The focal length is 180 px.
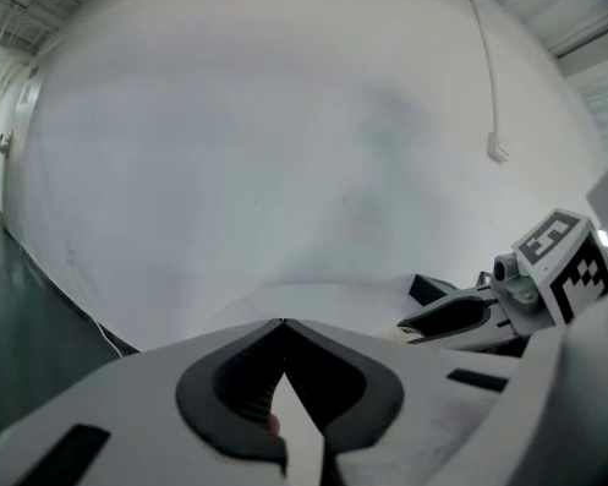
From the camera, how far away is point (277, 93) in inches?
17.00

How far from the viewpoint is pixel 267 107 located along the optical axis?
0.44 m

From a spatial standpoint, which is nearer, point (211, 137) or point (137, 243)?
point (211, 137)

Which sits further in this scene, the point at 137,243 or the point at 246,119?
the point at 137,243

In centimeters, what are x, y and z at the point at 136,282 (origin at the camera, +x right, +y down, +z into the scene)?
(-63.4, 16.3, 53.9)

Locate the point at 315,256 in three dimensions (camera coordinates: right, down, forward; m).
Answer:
(0.031, 0.038, 0.524)

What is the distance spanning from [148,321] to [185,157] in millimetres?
658

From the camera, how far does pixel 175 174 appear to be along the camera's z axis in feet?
1.54

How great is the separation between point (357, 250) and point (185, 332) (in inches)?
26.53

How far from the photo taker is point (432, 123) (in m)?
0.45

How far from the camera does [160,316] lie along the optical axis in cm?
56.6

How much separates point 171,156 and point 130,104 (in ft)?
1.14

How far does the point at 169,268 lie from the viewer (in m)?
0.53

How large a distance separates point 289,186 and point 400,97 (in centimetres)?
44.4

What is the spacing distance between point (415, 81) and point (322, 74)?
0.30 m

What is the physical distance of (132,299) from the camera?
21.81 inches

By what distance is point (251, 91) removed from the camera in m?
0.43

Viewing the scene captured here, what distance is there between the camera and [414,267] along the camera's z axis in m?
0.54

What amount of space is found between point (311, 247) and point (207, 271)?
33.1 centimetres

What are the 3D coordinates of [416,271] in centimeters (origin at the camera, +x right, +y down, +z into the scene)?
(35.3, 9.1, 54.2)
